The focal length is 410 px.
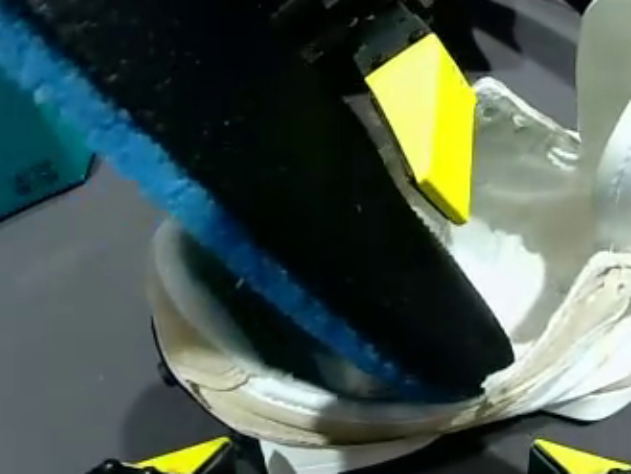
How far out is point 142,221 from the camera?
267 millimetres

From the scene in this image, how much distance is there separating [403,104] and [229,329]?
70 millimetres

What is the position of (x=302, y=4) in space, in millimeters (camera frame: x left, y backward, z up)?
(9, -129, 84)

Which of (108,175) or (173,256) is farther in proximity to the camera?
(108,175)

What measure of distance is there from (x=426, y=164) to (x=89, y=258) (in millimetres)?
254

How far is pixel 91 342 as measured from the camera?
21.7 cm

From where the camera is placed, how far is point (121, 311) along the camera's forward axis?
22.6cm

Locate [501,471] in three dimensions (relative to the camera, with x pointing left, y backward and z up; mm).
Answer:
(-81, -147, -105)

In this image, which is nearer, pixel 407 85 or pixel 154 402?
pixel 407 85

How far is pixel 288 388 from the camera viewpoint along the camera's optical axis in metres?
0.103

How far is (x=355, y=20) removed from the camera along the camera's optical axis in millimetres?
120

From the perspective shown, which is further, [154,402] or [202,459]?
[154,402]

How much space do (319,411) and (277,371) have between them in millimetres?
16

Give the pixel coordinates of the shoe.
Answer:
[587,304]

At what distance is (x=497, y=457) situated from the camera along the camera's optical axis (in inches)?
5.93

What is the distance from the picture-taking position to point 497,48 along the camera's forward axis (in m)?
0.359

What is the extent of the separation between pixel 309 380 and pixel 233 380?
2.1 centimetres

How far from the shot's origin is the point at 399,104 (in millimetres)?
93
